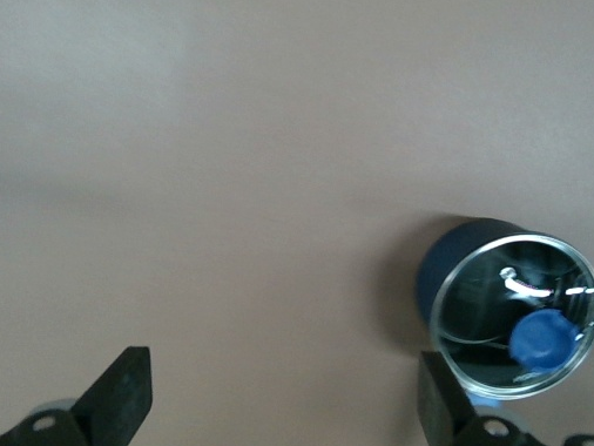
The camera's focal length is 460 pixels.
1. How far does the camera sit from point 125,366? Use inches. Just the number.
5.4
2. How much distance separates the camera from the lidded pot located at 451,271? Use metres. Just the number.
0.419
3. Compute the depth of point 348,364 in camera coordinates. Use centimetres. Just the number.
53.7
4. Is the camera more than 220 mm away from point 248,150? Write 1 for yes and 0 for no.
1
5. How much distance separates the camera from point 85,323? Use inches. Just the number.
20.4
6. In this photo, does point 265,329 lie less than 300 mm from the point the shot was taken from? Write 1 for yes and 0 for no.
0
